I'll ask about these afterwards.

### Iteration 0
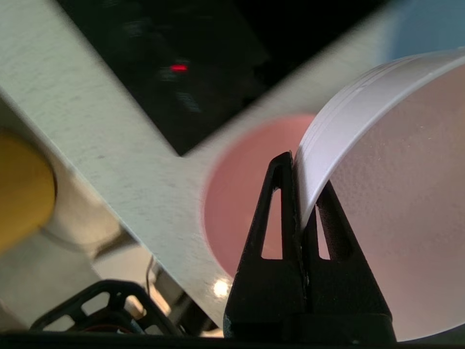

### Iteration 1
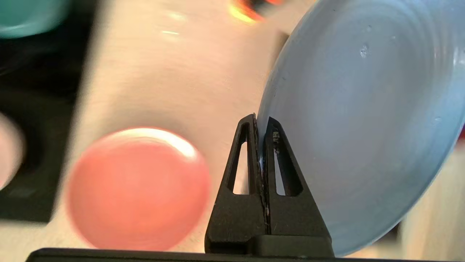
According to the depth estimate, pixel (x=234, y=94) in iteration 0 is 0.310 metres from the camera.
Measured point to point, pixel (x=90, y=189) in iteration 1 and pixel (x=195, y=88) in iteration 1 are 0.222 metres apart.
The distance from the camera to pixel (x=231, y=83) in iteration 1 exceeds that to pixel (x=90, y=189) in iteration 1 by 0.079 metres.
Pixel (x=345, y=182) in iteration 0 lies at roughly 0.165 metres from the camera.
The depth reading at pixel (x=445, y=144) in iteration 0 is 0.156 metres.
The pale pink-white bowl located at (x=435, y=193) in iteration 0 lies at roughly 0.168 metres from the camera.
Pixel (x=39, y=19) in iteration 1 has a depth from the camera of 0.308 metres.
